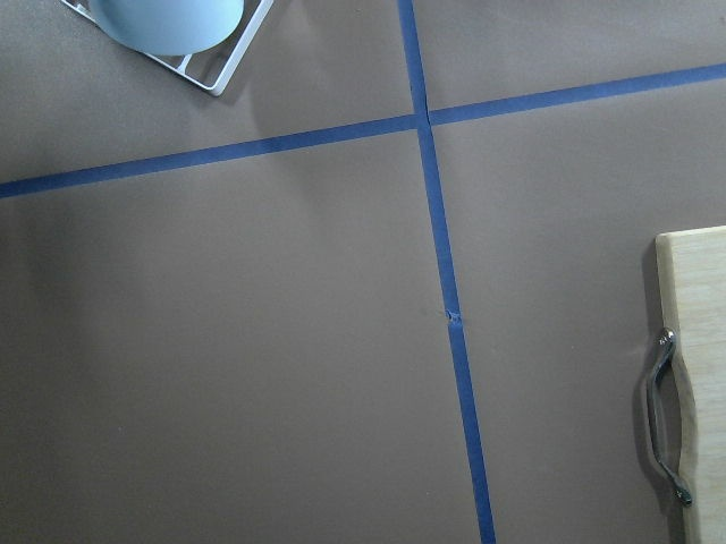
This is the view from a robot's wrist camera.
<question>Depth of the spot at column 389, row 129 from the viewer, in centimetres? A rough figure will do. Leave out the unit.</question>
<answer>35</answer>
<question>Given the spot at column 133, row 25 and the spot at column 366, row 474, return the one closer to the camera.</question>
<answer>spot at column 133, row 25</answer>
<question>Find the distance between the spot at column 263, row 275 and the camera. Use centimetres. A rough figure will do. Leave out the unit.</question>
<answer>35</answer>
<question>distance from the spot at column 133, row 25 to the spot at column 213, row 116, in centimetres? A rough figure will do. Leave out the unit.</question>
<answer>11</answer>
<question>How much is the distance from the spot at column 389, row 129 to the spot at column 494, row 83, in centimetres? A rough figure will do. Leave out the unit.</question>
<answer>8</answer>
